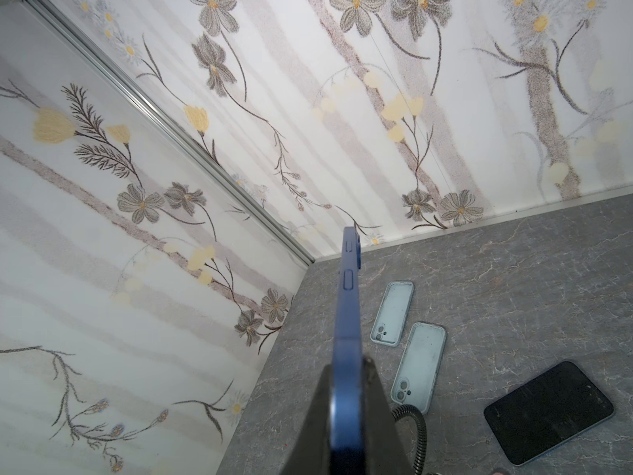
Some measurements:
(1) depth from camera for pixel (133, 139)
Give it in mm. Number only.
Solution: 755
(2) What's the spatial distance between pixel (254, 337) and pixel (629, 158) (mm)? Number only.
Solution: 995
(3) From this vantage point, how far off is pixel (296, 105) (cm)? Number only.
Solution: 63
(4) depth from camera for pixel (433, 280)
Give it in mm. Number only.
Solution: 600
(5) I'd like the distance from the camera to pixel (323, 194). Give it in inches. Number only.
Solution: 32
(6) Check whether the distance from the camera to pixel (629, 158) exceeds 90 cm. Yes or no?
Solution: No
